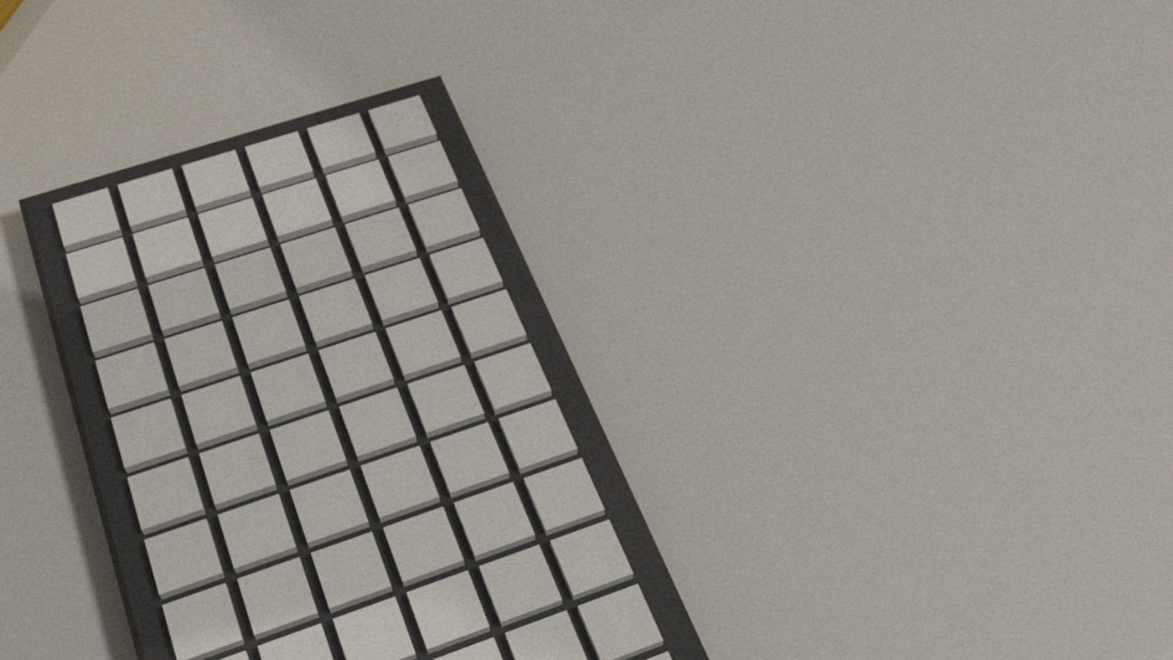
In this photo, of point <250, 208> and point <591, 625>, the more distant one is point <250, 208>.
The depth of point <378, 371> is 44 cm.
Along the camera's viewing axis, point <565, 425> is 43 cm out.
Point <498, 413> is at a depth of 43 cm.
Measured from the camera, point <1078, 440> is 44 cm away.
